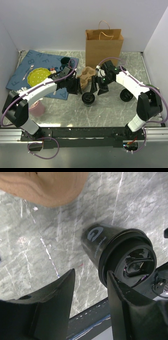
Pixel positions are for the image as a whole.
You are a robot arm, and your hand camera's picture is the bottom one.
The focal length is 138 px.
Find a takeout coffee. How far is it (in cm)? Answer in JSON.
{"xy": [119, 254], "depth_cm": 16.2}
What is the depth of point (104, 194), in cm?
23.7
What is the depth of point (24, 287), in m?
0.24
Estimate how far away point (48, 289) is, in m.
0.09
